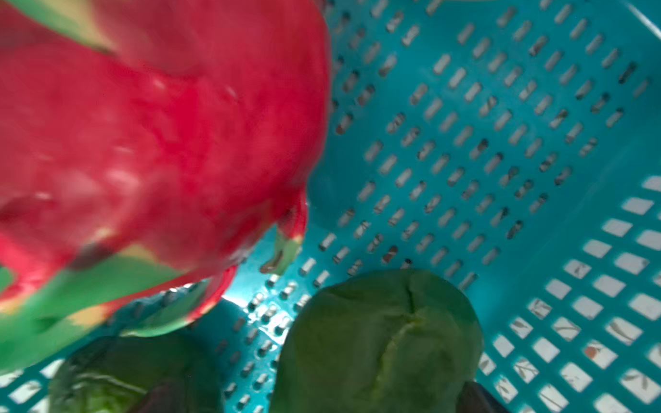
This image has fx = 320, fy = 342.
point (20,251) camera range: 7 cm
point (541,161) distance from viewpoint: 15 cm
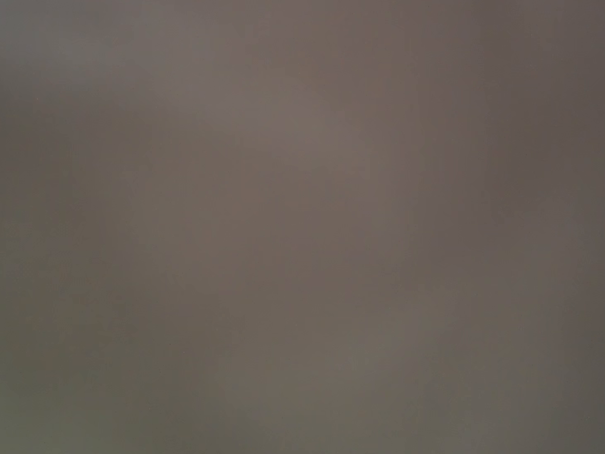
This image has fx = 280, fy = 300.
point (468,449) camera range: 4 cm
point (161,380) distance from viewpoint: 4 cm
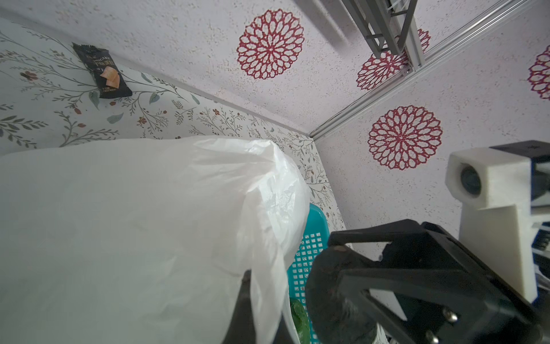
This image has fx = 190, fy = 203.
point (272,73) camera range: 55 cm
point (422,75) distance from viewpoint: 65 cm
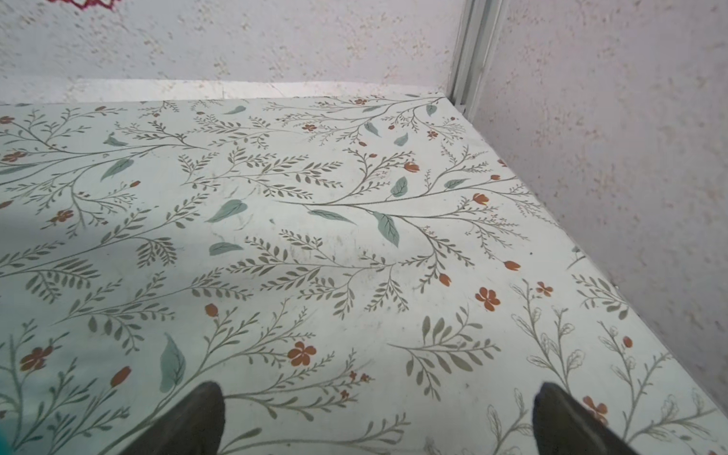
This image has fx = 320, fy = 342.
point (693,77) camera range: 23 cm
point (454,148) distance from viewpoint: 37 cm
